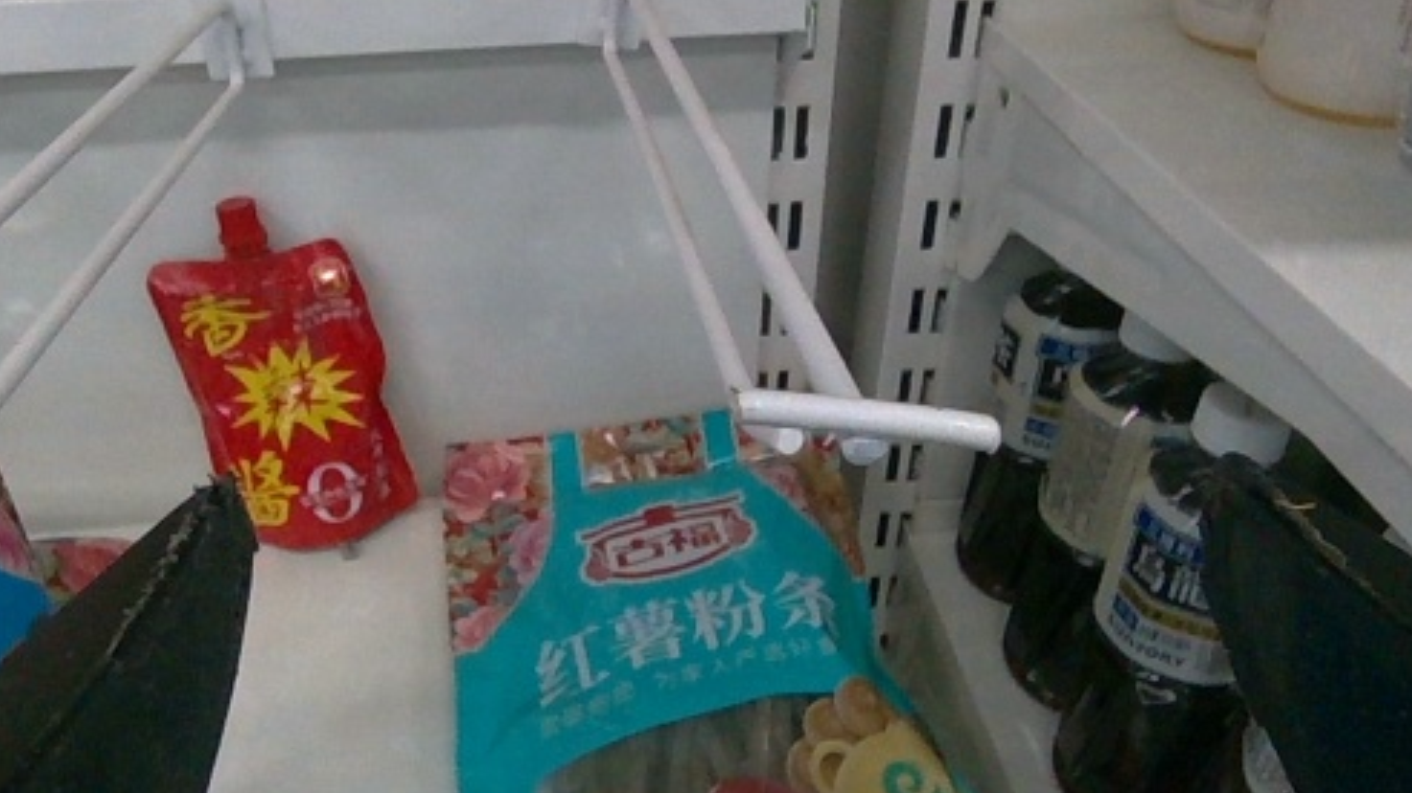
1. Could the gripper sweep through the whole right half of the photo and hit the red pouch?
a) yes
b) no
b
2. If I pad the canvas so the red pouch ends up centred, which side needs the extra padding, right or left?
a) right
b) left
b
